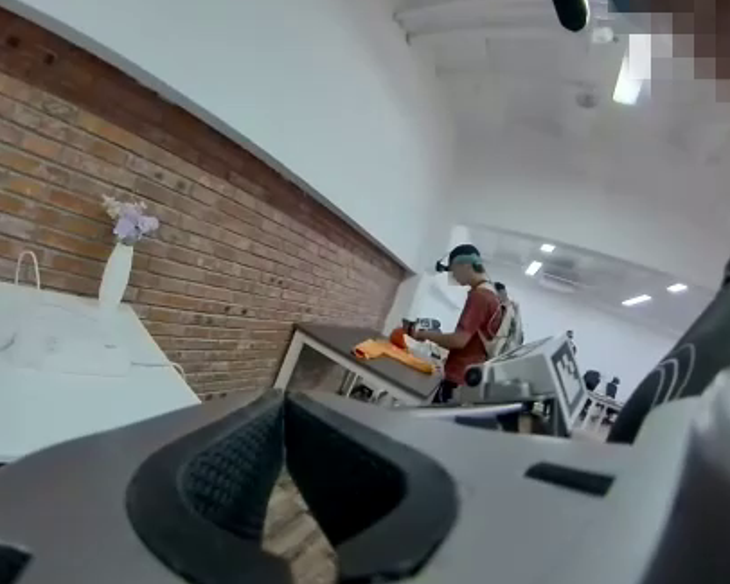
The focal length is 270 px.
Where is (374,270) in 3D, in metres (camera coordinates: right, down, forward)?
(0.086, -0.179, 2.312)

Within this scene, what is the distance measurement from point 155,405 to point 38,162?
70.5cm

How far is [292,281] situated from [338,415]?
1377 mm

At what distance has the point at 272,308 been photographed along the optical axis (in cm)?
134.7

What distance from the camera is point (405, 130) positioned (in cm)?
175.9

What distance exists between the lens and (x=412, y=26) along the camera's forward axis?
139.9 centimetres

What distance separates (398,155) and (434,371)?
142.0 centimetres

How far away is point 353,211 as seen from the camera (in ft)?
4.79

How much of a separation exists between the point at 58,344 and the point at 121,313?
0.31 m

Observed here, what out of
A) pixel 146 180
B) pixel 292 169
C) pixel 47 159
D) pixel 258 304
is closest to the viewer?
pixel 47 159

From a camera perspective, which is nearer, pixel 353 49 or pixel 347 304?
pixel 353 49

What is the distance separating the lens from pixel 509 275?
5124mm

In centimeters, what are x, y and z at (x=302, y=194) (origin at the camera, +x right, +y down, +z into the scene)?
(-29.4, -48.4, 126.7)

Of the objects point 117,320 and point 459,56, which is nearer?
point 117,320

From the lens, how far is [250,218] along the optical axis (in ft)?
3.40

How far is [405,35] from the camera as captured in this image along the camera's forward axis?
1.44 meters

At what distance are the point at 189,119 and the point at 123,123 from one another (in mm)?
230

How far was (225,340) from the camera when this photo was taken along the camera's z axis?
3.703 feet

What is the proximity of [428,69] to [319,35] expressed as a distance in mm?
1495

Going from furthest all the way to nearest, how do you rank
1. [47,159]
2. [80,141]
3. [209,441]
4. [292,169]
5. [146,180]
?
[292,169]
[146,180]
[80,141]
[47,159]
[209,441]

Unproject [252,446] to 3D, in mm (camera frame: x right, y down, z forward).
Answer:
(-37, 57, 87)

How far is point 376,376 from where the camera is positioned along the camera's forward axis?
133.1cm

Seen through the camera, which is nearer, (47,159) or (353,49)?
(47,159)
